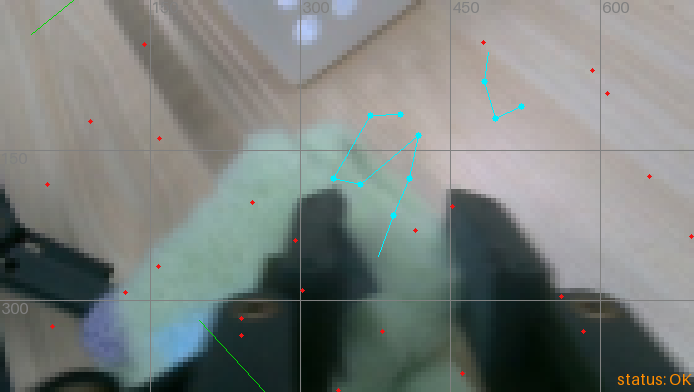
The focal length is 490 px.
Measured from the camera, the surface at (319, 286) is 71 mm away.
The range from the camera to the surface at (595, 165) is 131 mm.
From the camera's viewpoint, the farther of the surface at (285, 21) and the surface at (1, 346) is the surface at (1, 346).
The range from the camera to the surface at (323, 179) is 109 mm.
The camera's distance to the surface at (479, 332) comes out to 77 mm.
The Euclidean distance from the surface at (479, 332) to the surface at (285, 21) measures 110 mm.
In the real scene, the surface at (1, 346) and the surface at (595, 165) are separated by 303 mm, point to point.
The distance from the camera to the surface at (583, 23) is 151 mm.
